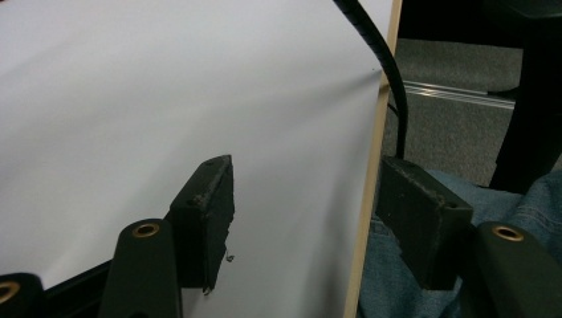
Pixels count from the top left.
How far away from the viewer does the point at (473, 284) sit?
The point at (473, 284) sits about 2.6 inches away.
Distance of the point at (94, 69) from the lens?
It's roughly 10.2 inches from the lens.
Which is closest to the camera between the point at (178, 172) and the point at (251, 243)?
The closer one is the point at (251, 243).
the point at (253, 293) vs the point at (420, 43), which is further away
The point at (420, 43) is the more distant one.
please estimate depth for the point at (346, 192)
It's about 6.3 inches away.
The point at (253, 293) to the point at (251, 243), how far?
0.9 inches
